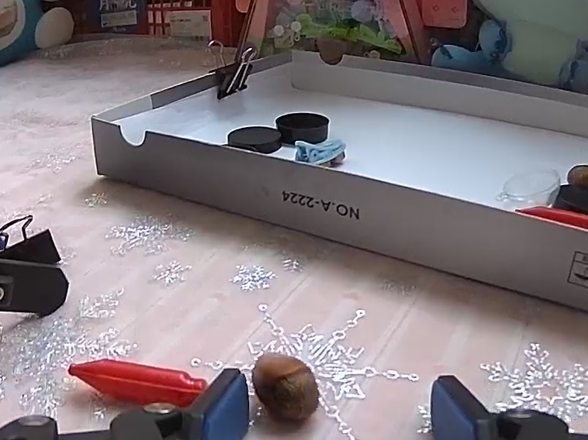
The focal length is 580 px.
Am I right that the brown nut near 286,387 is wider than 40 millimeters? No.
